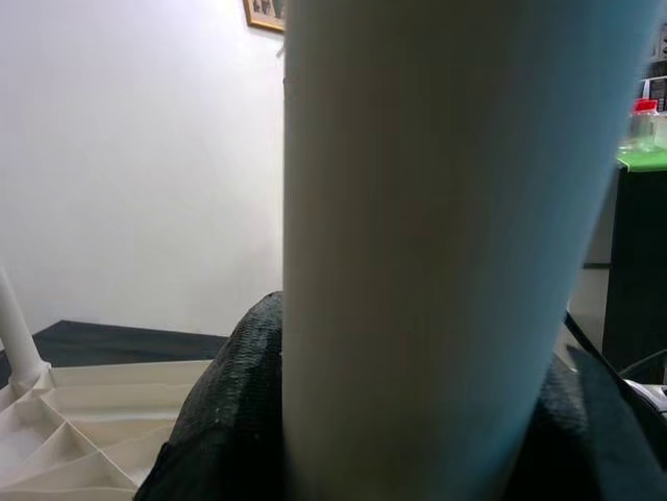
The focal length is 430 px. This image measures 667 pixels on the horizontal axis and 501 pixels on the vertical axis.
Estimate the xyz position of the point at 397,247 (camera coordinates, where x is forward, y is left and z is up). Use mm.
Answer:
(53, -7, 0)

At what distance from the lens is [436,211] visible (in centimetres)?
5.0

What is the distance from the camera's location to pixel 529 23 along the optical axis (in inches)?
1.68

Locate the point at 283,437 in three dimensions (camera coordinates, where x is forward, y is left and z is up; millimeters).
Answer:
(62, 8, -28)

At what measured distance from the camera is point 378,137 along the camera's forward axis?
4.9 cm

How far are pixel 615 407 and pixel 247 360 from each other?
55 mm

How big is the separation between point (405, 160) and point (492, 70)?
0.013 meters

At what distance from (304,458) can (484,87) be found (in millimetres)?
54

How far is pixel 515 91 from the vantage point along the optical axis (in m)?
0.045

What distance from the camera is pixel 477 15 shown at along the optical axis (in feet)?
0.140

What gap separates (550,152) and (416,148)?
15 millimetres

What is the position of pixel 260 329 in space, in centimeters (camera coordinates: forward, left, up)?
(7.2, 1.4, -1.4)

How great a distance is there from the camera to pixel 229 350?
0.070 m

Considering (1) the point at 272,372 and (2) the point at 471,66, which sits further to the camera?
(1) the point at 272,372

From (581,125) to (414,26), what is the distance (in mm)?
22

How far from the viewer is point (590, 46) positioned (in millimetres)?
44

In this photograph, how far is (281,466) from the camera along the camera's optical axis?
63 mm

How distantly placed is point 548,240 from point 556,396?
25 mm

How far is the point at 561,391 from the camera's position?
0.204ft
